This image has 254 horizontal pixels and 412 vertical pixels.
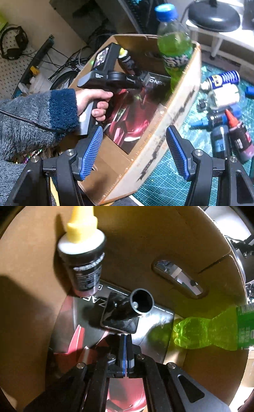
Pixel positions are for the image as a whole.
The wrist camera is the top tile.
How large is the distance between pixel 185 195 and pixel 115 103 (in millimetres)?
342

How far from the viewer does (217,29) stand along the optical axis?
0.624 feet

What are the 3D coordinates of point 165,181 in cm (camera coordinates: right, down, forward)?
(8.9, 19.1, 25.5)

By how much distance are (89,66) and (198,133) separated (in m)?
0.344

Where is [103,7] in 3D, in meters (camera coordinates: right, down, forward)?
(-0.066, -0.250, 0.259)

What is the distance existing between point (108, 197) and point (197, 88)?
0.301 meters

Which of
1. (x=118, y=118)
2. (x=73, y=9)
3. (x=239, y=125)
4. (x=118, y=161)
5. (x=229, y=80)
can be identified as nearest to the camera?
(x=239, y=125)

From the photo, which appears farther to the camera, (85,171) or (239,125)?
(239,125)

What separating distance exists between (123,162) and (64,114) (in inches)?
7.90

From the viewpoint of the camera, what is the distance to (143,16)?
0.913 feet

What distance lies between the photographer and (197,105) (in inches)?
11.72

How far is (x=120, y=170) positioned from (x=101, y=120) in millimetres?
157

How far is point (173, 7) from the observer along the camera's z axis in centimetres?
13.1

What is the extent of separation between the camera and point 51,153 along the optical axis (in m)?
0.464

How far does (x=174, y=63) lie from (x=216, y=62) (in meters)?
0.240

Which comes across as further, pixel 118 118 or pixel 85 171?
pixel 118 118

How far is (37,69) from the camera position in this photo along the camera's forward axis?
59.4 centimetres

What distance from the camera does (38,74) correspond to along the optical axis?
1.842 feet

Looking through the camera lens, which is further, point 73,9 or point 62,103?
point 73,9

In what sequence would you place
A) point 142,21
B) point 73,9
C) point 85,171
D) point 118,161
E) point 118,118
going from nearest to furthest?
point 85,171
point 142,21
point 118,161
point 118,118
point 73,9

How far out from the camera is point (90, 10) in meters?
0.657

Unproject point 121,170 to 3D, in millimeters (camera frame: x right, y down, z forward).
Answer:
(-17, 183, 312)

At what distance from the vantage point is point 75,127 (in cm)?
23.8
